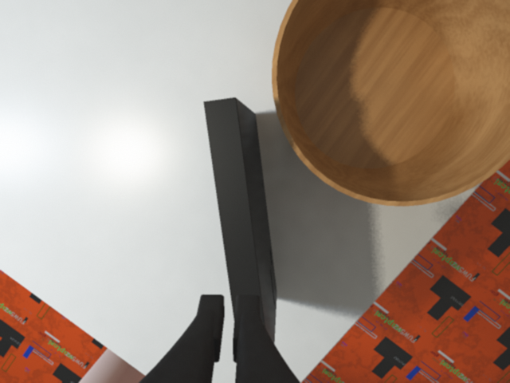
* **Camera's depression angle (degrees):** 80
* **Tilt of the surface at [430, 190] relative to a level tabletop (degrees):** 85
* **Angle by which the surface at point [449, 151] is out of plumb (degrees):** 12
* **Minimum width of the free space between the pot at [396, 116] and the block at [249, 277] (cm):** 2.3
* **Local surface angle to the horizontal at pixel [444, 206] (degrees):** 0
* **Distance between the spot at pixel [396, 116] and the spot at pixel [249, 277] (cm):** 23.8
